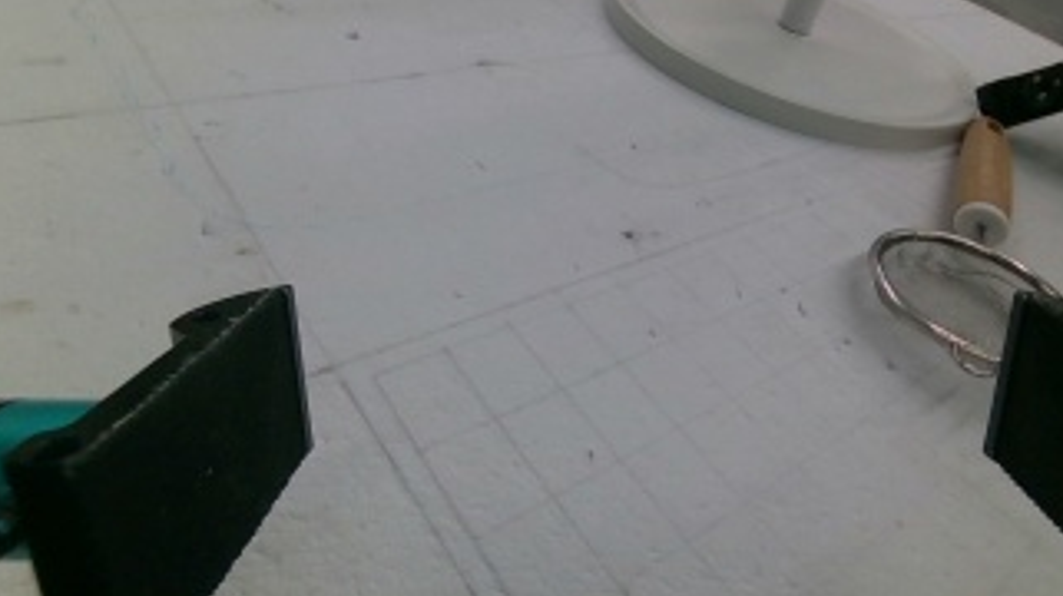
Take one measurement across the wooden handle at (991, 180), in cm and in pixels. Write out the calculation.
True size ~ 2.2 cm
Edge pixels: (958, 180), (1011, 180)
Size in the image = 1011 - 958 = 53 px
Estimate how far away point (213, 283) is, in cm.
18.4
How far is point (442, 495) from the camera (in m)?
0.154
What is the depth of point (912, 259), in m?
0.265
